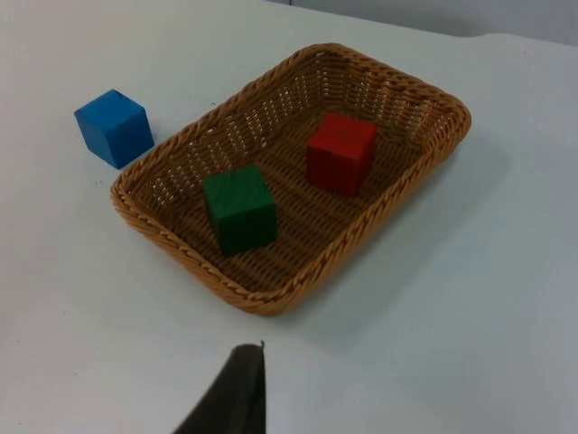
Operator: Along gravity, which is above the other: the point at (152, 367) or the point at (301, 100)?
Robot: The point at (301, 100)
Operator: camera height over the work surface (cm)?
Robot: 38.8 cm
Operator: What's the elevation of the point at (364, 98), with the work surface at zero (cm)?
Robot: 3.5 cm
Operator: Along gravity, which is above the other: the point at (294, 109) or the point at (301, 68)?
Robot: The point at (301, 68)
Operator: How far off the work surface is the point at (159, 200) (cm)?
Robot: 3.1 cm
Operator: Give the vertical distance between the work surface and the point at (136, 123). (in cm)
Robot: 3.9 cm
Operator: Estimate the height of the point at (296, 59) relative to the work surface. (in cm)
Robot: 6.8 cm
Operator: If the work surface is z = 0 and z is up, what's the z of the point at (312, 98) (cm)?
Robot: 2.4 cm
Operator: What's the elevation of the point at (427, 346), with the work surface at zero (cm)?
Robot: 0.0 cm
